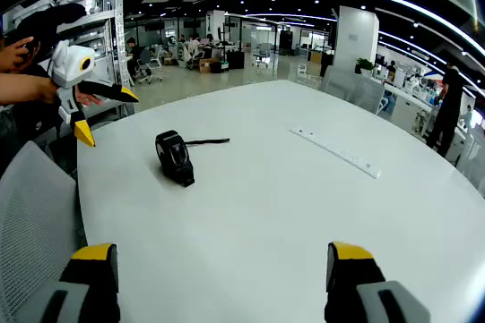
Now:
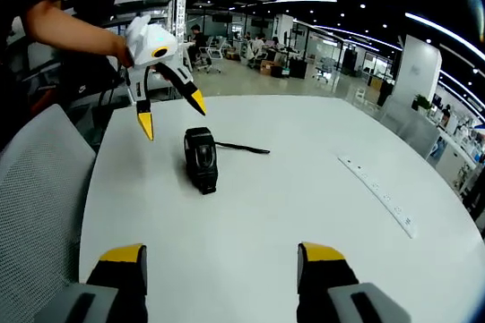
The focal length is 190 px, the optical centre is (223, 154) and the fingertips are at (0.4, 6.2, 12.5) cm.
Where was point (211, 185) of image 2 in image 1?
[190, 177]
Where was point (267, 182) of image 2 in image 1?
[236, 165]
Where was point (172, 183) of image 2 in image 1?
[154, 184]
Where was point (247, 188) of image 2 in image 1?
[220, 173]
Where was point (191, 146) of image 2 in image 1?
[165, 148]
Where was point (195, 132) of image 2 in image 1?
[165, 136]
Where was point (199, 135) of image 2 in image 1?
[169, 137]
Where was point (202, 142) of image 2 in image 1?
[173, 143]
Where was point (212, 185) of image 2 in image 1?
[191, 177]
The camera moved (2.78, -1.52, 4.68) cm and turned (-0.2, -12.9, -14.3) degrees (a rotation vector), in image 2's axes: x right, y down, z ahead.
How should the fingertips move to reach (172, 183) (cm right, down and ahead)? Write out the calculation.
Same point in image 1: (154, 184)
Lens distortion: too large to triangulate
Estimated depth ≈ 32.6 cm
Right of the camera ≈ -9.0 cm
Down from the camera ≈ 5.1 cm
Offset = (right, down, depth) - fingertips = (-9.0, 5.1, 32.6) - (0.4, 6.2, 12.5) = (-9.4, -1.1, 20.1) cm
If I closed now, would that point be between the fingertips? no
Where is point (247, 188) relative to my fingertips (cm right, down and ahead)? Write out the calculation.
Same point in image 1: (220, 173)
Lens distortion: small
Corrected for the turn = (220, 173) rotated by (0.2, 12.9, 14.3) degrees = (258, 177)
Disparity in x = 258 - 247 = 11 px
Pixels from centre = 258 - 223 = 35 px
Depth = (focal length · move right - pixels from centre · move ahead) / disparity = (190 · 2.78 - 35 · 4.68) / 11 = (528.2 - 163.8) / 11 = 364.4 / 11 = 33.1 cm
Right of the camera = (x - centre x) · depth / focal length = (247 - 223) · 33.1 / 190 = 4.2 cm
Down from the camera = (y - centre y) · depth / focal length = (188 - 154) · 33.1 / 190 = 5.9 cm
Offset = (right, down, depth) - fingertips = (4.2, 5.9, 33.1) - (0.4, 6.2, 12.5) = (3.8, -0.3, 20.6) cm
If I closed now, would that point be between the fingertips? no
